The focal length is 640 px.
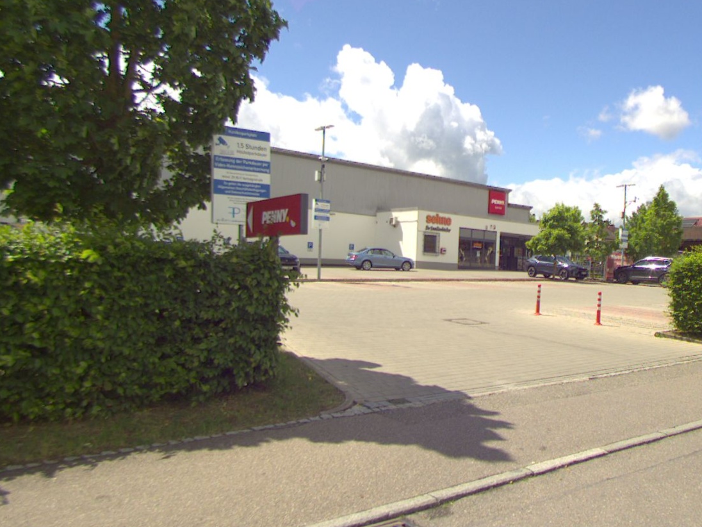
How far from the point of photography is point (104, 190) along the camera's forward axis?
7.58m

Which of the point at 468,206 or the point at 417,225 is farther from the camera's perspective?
the point at 468,206

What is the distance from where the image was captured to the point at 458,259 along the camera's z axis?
156 ft

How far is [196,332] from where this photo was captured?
6.43 meters

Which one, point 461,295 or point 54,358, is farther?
point 461,295

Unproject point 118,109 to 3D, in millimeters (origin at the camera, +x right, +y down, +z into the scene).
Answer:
(-2609, -1694, 7765)

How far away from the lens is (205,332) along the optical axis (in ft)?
21.2

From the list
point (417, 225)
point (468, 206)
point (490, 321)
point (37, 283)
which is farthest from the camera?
point (468, 206)

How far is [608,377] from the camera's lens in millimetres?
8369

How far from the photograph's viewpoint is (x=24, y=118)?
687cm

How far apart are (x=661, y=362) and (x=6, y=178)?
30.0ft

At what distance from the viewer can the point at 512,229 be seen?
5072cm

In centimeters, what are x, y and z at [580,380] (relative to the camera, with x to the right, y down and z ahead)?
(306, 150, 812)

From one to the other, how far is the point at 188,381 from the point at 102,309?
3.37 feet

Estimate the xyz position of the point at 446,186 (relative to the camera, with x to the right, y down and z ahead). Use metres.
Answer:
(8.23, -6.33, 53.77)

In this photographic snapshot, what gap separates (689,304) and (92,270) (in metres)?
11.2

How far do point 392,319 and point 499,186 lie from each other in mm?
46534

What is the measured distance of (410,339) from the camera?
10.6m

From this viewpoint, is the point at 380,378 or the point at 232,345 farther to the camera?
the point at 380,378

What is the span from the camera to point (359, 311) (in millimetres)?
13836

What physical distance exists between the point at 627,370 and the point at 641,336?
3.73m

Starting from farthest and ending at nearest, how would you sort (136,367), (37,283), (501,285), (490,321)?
(501,285)
(490,321)
(136,367)
(37,283)

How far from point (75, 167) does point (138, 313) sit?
7.22 ft
